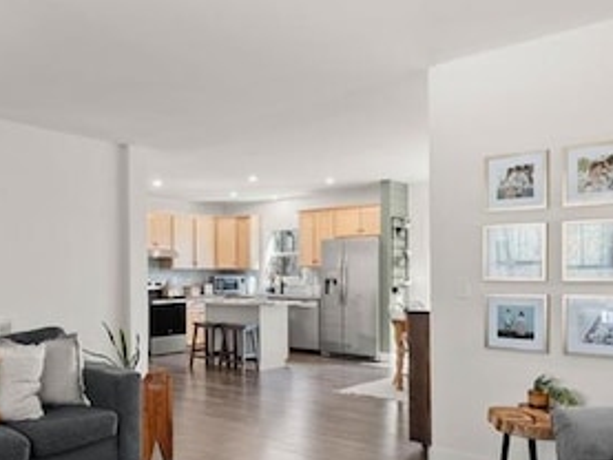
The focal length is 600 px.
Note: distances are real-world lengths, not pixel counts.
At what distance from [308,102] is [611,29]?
2.01 metres

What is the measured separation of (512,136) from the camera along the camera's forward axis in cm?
386

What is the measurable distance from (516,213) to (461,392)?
3.77 ft

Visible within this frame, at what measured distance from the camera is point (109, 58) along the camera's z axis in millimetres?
3566

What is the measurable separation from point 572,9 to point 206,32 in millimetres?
1836

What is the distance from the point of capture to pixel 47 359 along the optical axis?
136 inches

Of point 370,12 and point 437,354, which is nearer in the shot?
point 370,12

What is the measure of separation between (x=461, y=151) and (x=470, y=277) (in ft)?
2.58

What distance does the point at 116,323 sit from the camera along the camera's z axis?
19.0ft

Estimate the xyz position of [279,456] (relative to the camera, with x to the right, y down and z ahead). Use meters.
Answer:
(-0.21, 1.56, 4.07)

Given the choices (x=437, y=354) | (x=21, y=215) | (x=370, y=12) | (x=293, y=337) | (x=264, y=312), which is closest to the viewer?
(x=370, y=12)

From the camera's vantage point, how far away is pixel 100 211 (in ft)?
18.8

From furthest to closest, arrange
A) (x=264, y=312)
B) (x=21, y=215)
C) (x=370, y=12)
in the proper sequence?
(x=264, y=312)
(x=21, y=215)
(x=370, y=12)

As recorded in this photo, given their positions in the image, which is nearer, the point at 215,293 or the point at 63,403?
the point at 63,403

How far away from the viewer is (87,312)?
5.51 meters

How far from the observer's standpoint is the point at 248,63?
12.6ft

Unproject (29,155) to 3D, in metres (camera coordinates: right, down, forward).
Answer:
(-2.46, -0.65, 5.05)

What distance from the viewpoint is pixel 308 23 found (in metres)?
3.29

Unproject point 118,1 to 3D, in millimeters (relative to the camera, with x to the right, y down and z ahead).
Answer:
(-914, -1085, 2844)

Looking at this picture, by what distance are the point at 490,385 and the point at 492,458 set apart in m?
0.43

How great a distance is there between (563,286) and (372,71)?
1.76 m

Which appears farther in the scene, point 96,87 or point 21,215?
point 21,215

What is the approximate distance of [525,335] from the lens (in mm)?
3747
